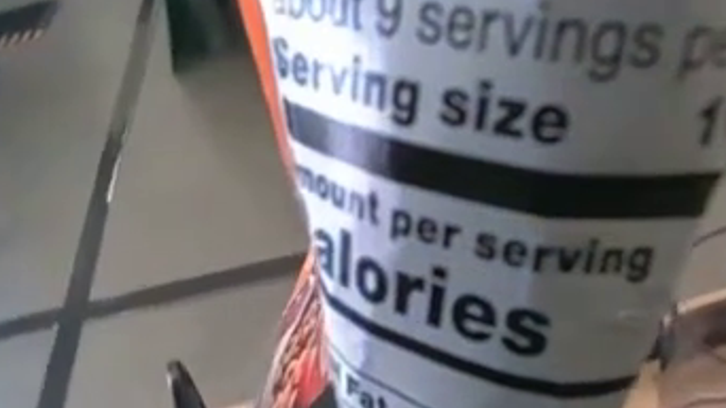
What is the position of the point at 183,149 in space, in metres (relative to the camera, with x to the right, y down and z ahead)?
(-0.625, -0.184, 2.382)

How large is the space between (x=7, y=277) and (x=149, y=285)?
51.0 cm

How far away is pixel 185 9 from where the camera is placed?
2952 mm

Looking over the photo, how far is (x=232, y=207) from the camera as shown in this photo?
2.08 metres

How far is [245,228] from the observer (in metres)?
1.99

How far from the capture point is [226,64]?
2.84 metres

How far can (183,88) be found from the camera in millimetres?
2741

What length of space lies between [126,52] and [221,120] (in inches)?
36.25

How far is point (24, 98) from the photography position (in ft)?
9.62

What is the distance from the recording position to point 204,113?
2.55m

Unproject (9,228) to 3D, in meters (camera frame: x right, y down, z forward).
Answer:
(-1.173, 0.081, 2.212)

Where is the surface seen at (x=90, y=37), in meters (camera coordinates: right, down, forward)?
(-1.318, -0.798, 3.319)

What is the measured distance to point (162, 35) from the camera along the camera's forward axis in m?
3.18

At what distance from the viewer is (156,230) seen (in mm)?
2059
